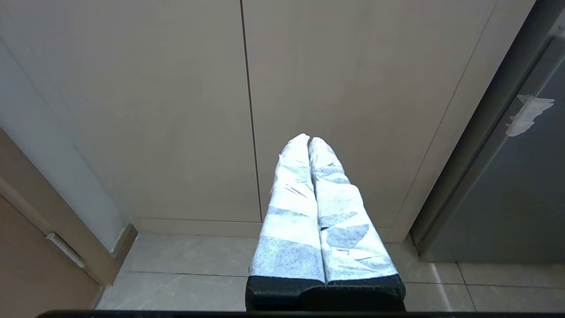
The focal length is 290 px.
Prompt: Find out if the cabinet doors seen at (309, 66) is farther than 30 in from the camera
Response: nope

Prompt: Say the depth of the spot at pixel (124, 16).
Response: ~20.6 in

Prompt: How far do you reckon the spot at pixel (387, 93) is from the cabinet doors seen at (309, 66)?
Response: ~7.4 in

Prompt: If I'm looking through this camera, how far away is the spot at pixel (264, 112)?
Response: ~26.7 in

